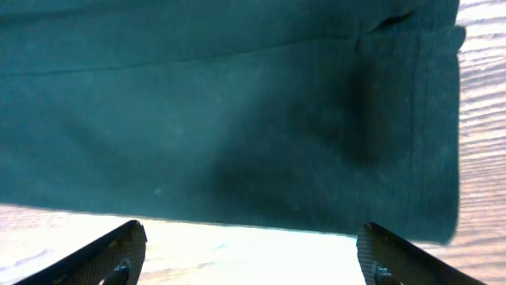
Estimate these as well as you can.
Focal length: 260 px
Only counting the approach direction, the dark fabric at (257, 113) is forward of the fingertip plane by 0.07m.
